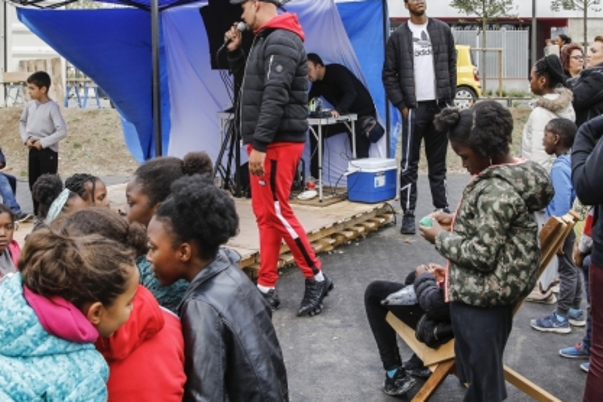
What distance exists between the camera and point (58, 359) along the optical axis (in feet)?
6.65

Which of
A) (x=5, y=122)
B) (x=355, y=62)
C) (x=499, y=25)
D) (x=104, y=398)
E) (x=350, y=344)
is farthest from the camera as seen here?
(x=499, y=25)

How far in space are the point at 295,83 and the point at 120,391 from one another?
3578 mm

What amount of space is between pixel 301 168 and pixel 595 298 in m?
6.17

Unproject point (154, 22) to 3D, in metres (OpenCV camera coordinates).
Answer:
(-1.13, -1.37, 6.51)

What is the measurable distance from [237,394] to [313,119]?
6.45m

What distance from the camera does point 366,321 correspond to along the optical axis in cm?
565

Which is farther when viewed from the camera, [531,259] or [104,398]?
[531,259]

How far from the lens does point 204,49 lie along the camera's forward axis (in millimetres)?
9877

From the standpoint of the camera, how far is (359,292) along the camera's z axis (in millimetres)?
6306

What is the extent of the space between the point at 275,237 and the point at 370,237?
2744 millimetres

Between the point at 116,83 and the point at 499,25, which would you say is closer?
the point at 116,83

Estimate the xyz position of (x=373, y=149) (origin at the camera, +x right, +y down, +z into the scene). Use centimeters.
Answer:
(79, -56, 924)

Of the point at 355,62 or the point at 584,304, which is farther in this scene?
the point at 355,62

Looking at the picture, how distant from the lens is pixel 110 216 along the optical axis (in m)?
2.83

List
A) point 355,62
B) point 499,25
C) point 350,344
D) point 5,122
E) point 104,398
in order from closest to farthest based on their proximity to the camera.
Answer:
point 104,398 < point 350,344 < point 355,62 < point 5,122 < point 499,25

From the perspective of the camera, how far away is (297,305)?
234 inches

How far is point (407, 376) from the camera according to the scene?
14.4 feet

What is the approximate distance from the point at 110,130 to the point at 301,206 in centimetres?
779

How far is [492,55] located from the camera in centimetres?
3041

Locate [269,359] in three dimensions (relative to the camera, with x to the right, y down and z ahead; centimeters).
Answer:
(-10, 48, 257)

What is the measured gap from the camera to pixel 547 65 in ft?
18.4

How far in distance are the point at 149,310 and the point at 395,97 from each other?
5.85 m
